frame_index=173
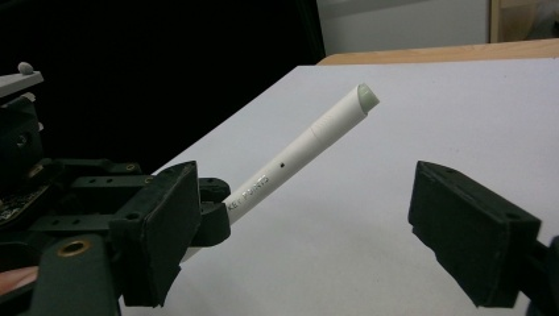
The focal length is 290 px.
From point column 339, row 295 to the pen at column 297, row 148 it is 129 millimeters.
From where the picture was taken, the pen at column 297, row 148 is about 124 millimeters away.
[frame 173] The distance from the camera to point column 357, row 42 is 1654 millimeters.
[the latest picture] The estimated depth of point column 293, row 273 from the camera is 227 millimeters.
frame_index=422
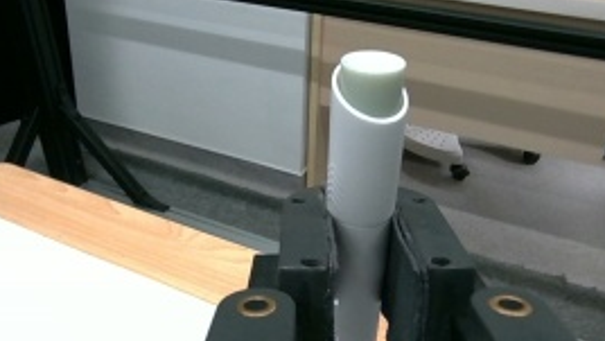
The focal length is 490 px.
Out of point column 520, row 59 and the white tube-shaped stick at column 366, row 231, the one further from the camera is point column 520, row 59.
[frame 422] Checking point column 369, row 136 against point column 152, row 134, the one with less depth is point column 369, row 136.
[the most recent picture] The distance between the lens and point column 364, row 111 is 82 millimeters.
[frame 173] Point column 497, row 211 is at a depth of 64 millimeters.
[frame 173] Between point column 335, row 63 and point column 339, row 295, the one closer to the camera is point column 339, row 295.
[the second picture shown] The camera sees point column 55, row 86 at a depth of 1477 millimeters.
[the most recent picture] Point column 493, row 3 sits 1128 millimeters from the camera.
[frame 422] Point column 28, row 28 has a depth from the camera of 1363 millimeters.
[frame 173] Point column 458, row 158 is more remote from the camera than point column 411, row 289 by 69 millimeters.
